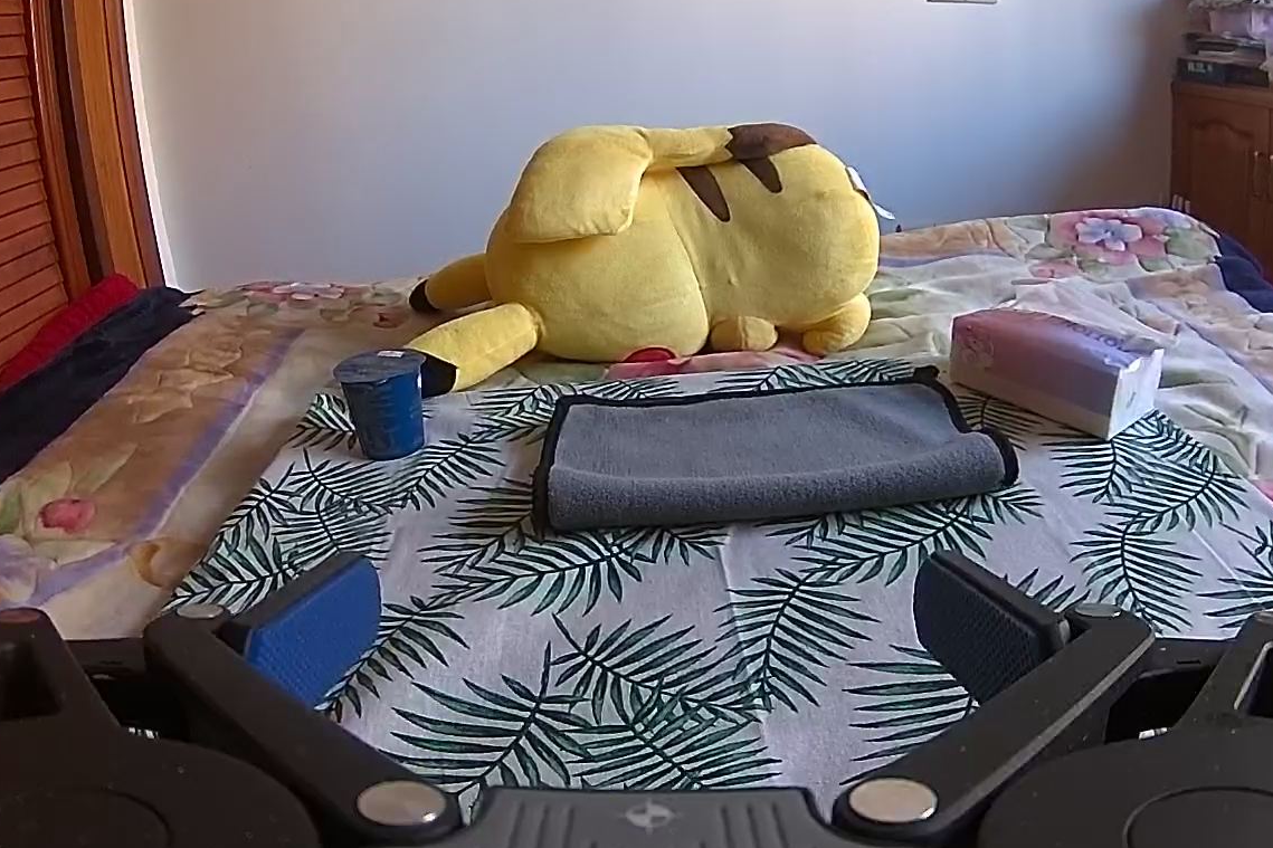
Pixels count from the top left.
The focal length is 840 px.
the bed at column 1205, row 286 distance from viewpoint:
34.5 in
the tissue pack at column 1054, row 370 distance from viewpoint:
21.9 in
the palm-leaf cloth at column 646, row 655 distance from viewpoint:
14.6 in
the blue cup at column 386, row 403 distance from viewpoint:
22.2 in
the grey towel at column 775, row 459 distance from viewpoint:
20.6 in
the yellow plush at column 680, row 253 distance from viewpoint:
30.3 in
